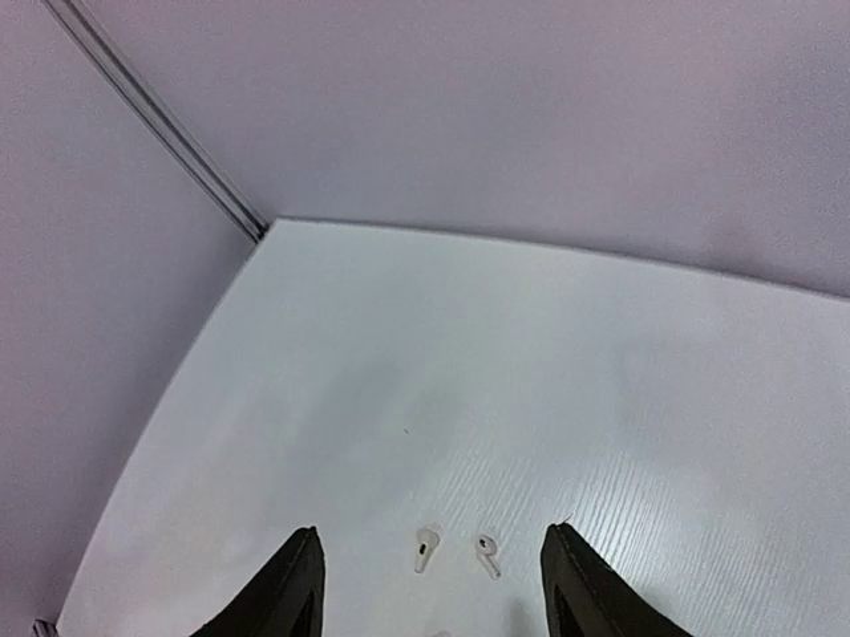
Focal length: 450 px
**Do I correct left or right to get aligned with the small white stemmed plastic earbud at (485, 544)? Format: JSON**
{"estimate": "right"}

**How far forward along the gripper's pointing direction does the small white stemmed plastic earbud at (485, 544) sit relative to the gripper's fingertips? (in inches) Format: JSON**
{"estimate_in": 5.2}

